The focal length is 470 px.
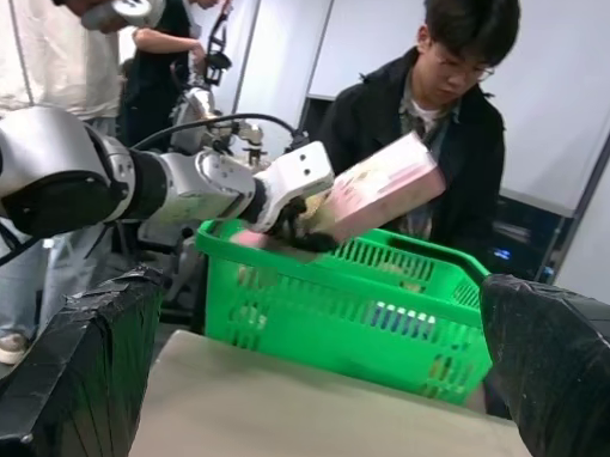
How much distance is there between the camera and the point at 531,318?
0.085 m

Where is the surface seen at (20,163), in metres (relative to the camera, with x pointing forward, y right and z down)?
(0.268, -0.169, -0.039)

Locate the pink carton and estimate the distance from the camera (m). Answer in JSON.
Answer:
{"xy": [379, 186], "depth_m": 0.490}

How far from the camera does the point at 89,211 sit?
0.306 metres

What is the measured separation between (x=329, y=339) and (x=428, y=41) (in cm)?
65.2

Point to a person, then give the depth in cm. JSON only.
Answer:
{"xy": [458, 103], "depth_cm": 95.9}

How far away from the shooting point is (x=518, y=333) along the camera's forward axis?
0.089 meters

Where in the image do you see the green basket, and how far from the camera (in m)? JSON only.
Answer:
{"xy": [372, 309], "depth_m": 0.544}

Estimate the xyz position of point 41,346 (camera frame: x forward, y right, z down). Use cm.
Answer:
(6.3, -3.7, 1.7)

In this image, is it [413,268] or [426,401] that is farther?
[413,268]

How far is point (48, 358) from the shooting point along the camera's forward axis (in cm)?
6.1

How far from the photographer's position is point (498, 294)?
0.321 ft

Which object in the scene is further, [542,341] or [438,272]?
[438,272]

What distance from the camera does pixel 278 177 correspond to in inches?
18.86

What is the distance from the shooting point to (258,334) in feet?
1.814

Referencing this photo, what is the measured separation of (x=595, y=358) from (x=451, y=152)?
947 mm

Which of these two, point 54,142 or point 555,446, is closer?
point 555,446

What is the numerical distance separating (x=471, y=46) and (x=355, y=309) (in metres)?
0.608

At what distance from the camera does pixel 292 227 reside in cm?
53.1

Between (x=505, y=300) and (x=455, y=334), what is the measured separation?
1.605 ft
